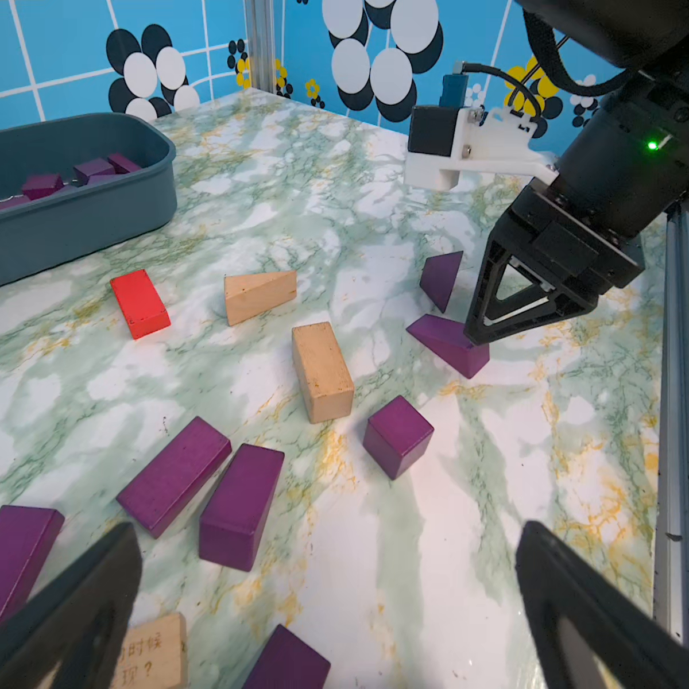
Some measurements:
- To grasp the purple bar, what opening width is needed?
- roughly 32 mm
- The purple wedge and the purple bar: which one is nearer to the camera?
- the purple bar
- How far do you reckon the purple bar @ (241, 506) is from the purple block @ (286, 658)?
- roughly 65 mm
